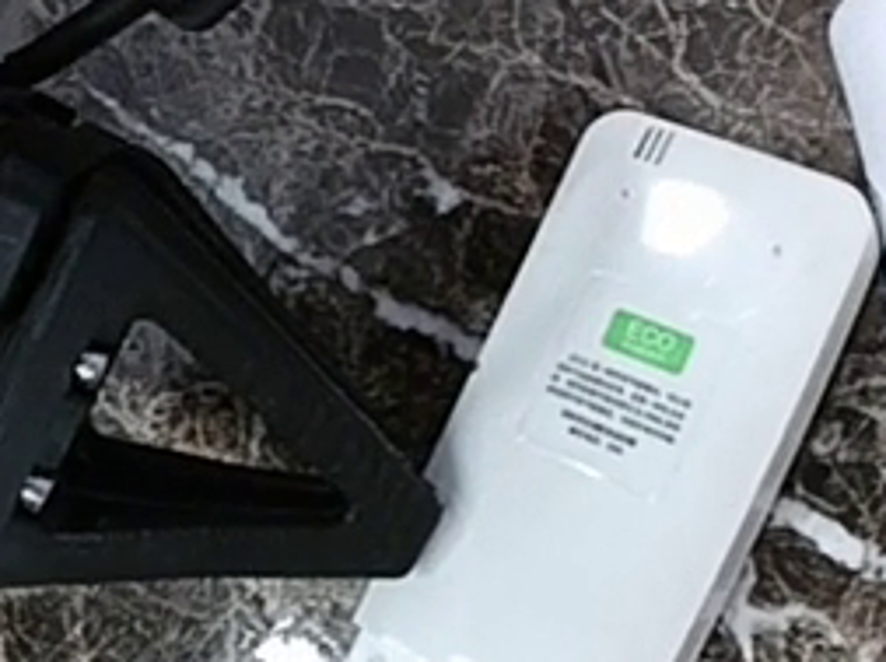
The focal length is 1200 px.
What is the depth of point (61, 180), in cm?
14.8
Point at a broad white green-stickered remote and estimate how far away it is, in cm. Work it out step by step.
Pixel: (667, 436)
Edge pixels: (439, 442), (734, 581)
Span in pixels = √((734 - 439)² + (581 - 442)²) = 326 px
Physical span ≈ 5.5 cm
Distance = focal length · physical span / span in pixels = 1200 · 5.5 / 326 = 20.2 cm
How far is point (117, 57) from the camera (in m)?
0.29
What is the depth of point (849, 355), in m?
0.19
